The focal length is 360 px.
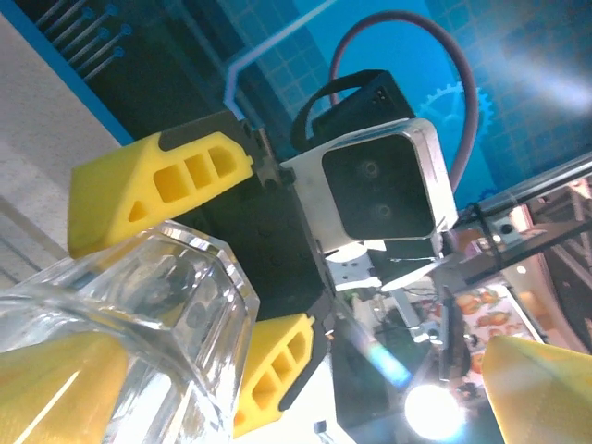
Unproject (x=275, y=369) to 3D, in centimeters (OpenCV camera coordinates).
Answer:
(-0.8, 5.9, 14.3)

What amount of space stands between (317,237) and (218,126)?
78mm

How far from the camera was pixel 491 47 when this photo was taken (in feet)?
2.083

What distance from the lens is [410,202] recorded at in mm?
140

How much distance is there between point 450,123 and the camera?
2.324 feet

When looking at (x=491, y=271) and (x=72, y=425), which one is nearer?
(x=72, y=425)

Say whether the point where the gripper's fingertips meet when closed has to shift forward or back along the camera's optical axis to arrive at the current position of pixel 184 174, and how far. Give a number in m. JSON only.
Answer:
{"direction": "forward", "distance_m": 0.020}

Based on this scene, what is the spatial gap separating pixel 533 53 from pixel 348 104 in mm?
621

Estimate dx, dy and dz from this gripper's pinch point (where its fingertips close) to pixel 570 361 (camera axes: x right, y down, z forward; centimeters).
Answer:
(5.6, -0.5, -1.9)

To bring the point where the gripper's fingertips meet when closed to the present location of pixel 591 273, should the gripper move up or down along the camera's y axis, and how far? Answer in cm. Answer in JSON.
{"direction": "down", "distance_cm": 54.5}

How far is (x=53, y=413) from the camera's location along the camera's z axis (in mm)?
69

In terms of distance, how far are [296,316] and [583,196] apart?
14.920 ft

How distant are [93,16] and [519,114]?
0.812 m

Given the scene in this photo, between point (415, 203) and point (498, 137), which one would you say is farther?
point (498, 137)

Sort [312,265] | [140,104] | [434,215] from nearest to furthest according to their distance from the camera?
[434,215] → [312,265] → [140,104]

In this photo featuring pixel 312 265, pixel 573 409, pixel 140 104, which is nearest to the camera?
pixel 573 409

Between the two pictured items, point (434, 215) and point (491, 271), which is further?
point (491, 271)

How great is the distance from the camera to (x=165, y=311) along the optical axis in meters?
0.095

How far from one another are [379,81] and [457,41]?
541 mm

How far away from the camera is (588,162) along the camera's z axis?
2.348ft

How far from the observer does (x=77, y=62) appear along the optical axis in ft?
2.210

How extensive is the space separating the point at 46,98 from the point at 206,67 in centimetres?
27.0

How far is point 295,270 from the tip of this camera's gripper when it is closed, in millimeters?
78

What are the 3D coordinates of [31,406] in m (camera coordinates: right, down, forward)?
(-0.047, 0.033, 0.064)

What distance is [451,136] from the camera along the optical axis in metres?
0.721

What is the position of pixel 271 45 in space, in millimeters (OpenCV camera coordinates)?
(-44, -318, 649)

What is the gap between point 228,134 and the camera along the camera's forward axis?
131 millimetres
